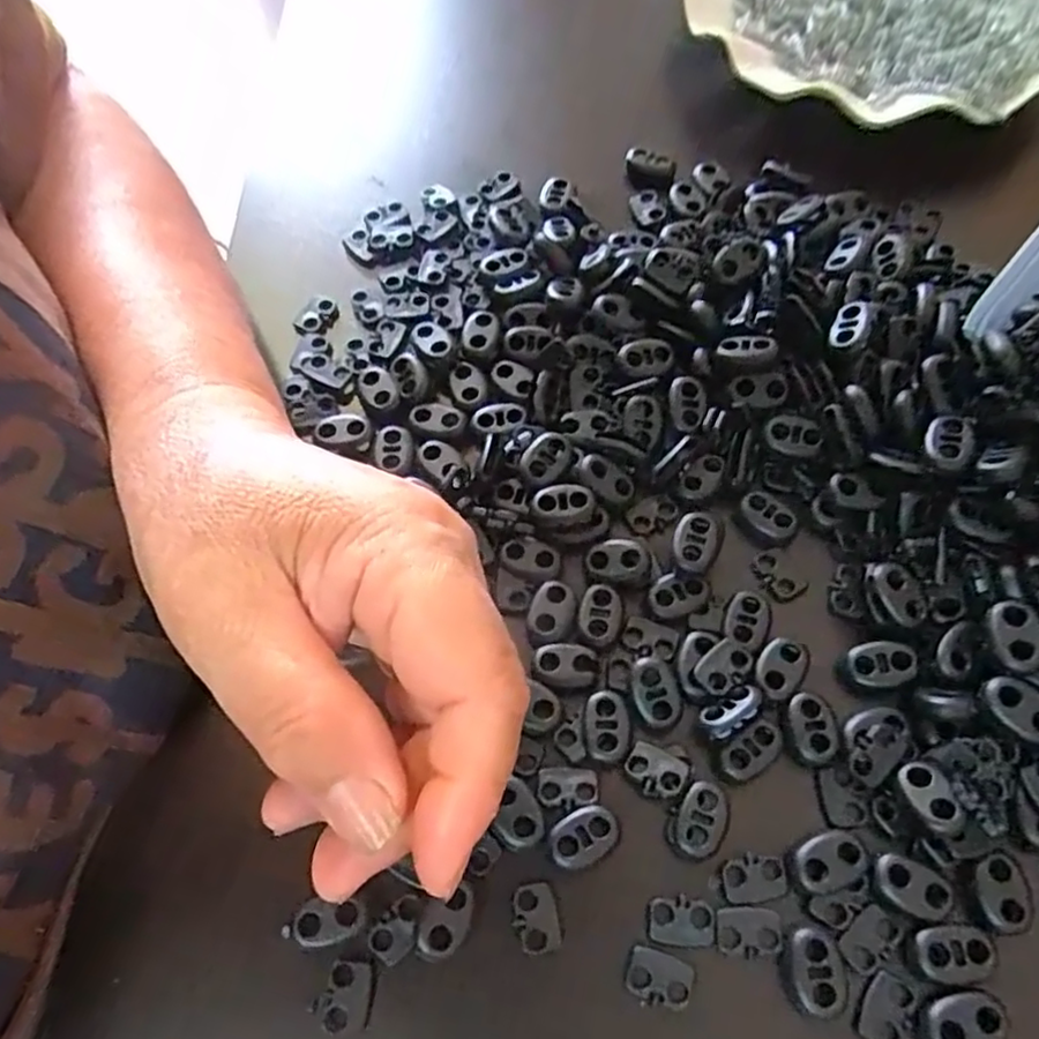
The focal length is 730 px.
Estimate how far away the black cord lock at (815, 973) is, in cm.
19.2
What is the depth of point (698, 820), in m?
0.203
